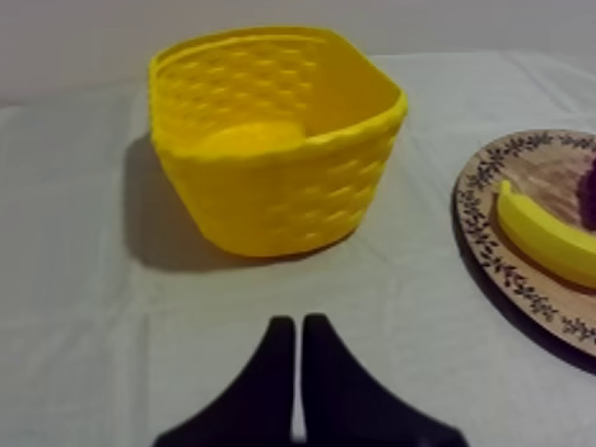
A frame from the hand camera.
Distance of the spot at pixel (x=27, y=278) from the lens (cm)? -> 38.0 cm.
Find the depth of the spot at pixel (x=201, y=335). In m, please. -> 0.338 m.
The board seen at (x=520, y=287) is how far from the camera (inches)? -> 13.8 in.
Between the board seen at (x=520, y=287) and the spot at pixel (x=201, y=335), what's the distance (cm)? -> 24.1 cm.
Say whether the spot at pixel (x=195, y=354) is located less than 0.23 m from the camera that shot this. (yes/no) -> No.
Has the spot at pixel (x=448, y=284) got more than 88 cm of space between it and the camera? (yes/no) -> No.
